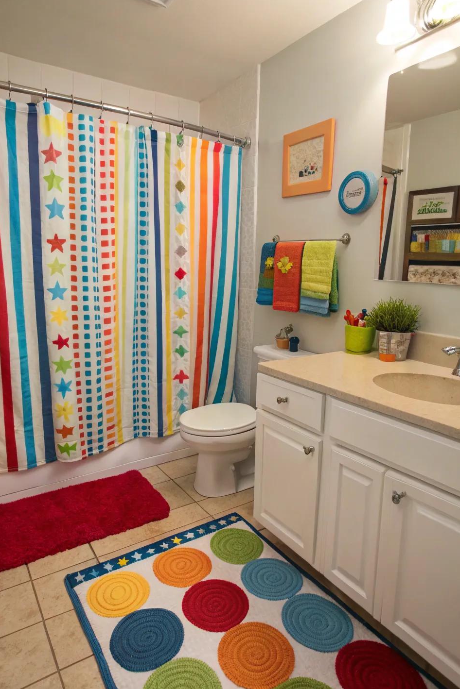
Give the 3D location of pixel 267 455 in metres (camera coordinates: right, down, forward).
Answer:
(0.15, 0.44, 1.72)

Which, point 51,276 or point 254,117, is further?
point 254,117

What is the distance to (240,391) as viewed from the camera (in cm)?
275

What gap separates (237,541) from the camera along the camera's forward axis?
1864 mm

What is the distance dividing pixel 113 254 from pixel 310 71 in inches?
50.1

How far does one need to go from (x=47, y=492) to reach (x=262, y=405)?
49.8 inches

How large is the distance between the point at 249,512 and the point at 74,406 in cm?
99

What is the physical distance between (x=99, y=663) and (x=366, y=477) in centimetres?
97

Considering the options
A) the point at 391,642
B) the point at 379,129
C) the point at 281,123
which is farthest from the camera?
the point at 281,123

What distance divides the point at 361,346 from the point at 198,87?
1.86 meters

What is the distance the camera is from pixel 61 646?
1356 mm

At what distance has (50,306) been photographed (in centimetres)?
201

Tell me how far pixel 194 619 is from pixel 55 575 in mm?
588

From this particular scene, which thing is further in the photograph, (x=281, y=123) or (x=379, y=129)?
(x=281, y=123)

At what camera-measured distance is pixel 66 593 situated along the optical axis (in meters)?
1.57

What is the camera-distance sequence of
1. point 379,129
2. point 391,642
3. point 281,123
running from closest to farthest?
point 391,642
point 379,129
point 281,123

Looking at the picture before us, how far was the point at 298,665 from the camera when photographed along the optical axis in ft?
4.27

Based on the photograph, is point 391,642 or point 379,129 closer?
point 391,642

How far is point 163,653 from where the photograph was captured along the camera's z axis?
1330 millimetres

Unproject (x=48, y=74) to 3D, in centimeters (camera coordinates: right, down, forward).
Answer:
(-95, -142, 228)

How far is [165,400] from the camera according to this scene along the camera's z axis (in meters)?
2.49

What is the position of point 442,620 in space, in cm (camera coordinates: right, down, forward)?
(55, 72, 114)

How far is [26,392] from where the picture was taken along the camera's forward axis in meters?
2.05
